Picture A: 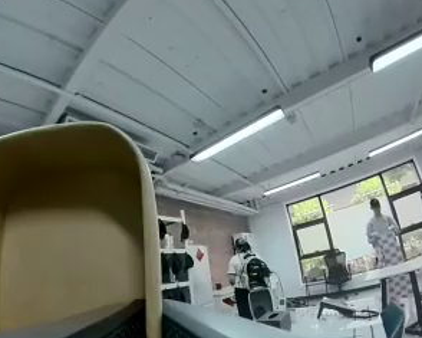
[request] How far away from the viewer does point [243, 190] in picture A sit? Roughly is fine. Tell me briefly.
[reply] Point [243, 190] in picture A sits 484 cm from the camera.
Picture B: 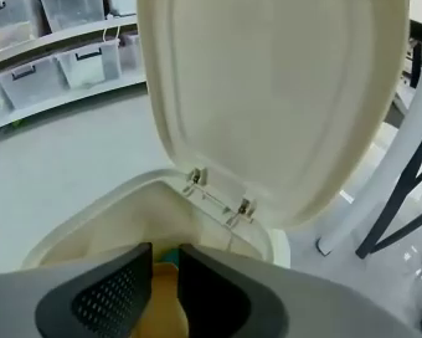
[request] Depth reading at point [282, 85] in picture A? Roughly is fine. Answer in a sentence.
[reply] Along the camera's viewing axis, point [282, 85] in picture A is 248 cm out.
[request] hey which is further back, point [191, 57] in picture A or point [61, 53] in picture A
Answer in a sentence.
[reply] Checking point [191, 57] in picture A against point [61, 53] in picture A, the farther from the camera turns out to be point [191, 57] in picture A.
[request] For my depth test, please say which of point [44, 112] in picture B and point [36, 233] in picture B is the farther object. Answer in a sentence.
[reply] Between point [44, 112] in picture B and point [36, 233] in picture B, the more distant from the lens is point [44, 112] in picture B.
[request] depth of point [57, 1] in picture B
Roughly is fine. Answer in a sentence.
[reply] In camera coordinates, point [57, 1] in picture B has a depth of 62 cm.
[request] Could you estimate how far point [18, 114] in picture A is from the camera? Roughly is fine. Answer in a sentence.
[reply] Point [18, 114] in picture A lies at roughly 178 cm from the camera.
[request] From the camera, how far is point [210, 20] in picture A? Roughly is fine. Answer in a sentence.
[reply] The z-distance from the camera to point [210, 20] in picture A is 164 cm.
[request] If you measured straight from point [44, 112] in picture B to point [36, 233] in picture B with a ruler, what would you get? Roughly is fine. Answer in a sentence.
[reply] Measured point to point, point [44, 112] in picture B and point [36, 233] in picture B are 106 cm apart.
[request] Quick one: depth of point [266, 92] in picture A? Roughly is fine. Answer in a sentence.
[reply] Point [266, 92] in picture A is at a depth of 254 cm.
